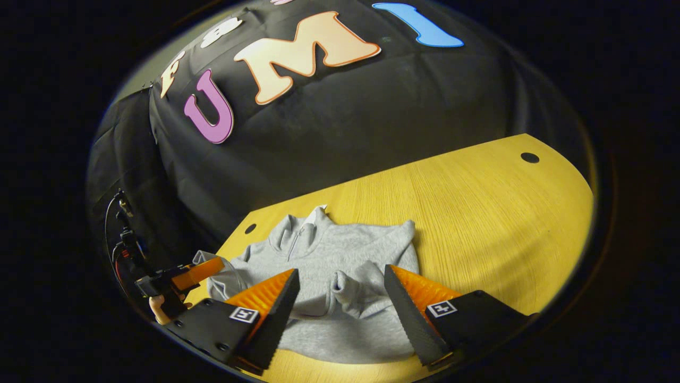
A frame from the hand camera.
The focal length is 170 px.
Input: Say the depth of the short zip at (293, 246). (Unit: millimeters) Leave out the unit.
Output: 325
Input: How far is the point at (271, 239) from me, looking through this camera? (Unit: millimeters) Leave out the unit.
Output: 366
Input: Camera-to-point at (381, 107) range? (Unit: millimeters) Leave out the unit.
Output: 368
